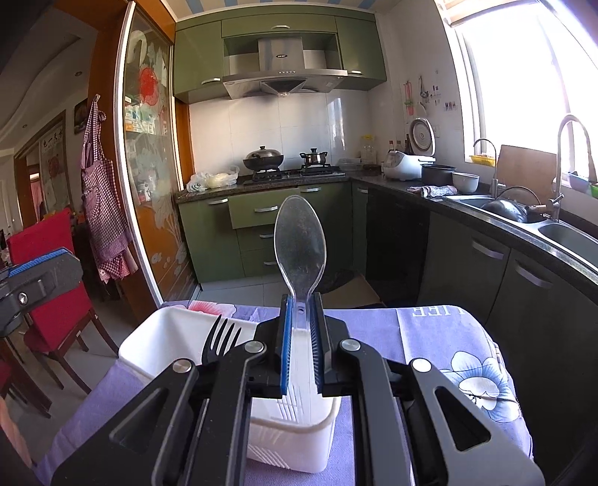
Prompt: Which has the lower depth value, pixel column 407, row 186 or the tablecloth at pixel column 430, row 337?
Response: The tablecloth at pixel column 430, row 337

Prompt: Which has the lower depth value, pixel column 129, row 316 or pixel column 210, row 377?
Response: Pixel column 210, row 377

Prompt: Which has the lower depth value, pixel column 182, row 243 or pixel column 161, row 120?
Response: Pixel column 161, row 120

